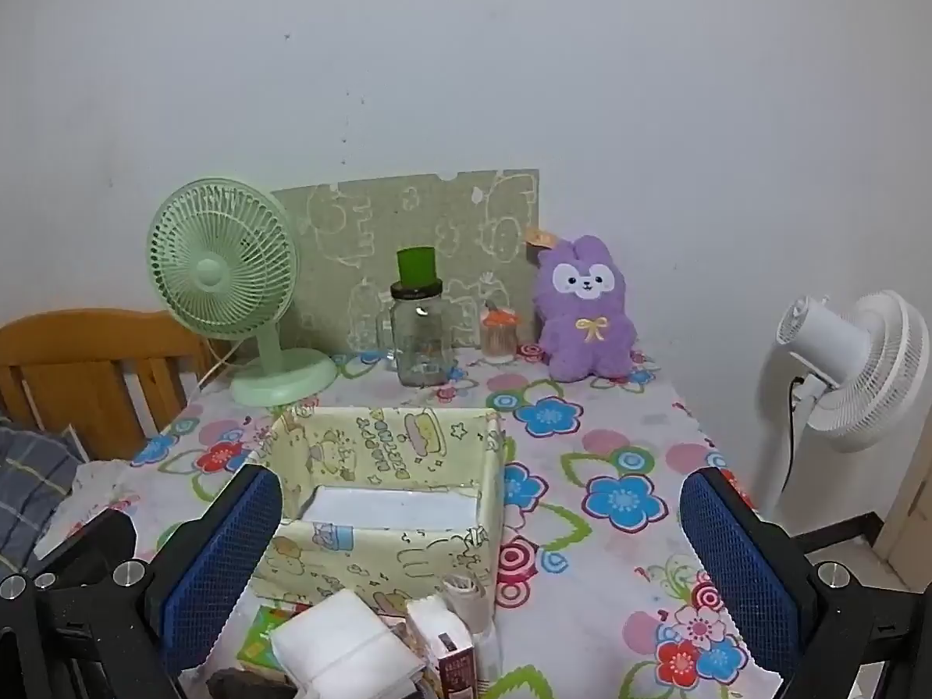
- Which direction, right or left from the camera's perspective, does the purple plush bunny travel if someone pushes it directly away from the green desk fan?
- Right
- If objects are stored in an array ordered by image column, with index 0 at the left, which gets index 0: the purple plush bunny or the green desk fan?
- The green desk fan
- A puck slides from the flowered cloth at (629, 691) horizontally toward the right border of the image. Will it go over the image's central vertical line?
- No
